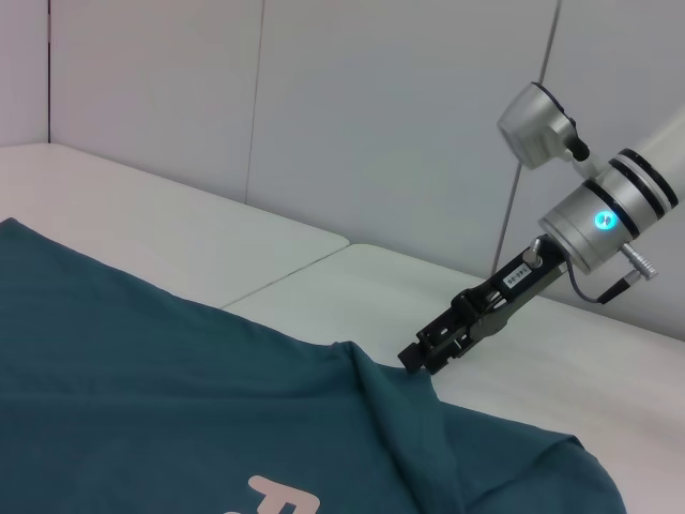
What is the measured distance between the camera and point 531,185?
0.802m

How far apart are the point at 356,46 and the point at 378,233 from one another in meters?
0.246

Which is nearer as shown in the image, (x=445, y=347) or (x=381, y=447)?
(x=381, y=447)

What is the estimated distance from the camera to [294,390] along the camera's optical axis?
47.1 centimetres

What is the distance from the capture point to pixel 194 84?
37.53 inches

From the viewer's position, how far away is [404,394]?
508 millimetres

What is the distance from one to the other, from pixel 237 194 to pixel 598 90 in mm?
510

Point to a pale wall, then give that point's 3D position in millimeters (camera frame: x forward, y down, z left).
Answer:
(375,129), at (858, -174, -52)

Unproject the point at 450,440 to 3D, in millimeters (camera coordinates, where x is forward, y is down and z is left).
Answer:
(464, 127, -81)

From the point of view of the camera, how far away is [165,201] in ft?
2.957

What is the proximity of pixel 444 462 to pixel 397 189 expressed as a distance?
0.487 meters

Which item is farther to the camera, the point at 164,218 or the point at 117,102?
the point at 117,102

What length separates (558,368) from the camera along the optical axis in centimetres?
61.6

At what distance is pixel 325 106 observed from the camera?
2.878 ft

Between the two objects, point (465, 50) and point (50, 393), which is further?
point (465, 50)

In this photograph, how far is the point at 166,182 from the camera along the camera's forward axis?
993 mm

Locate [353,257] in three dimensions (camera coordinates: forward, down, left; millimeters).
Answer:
(817, -4, -23)

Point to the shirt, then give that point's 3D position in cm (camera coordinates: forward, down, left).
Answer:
(162, 365), at (50.0, 8.0, 13.2)

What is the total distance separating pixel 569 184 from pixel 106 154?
27.83 inches
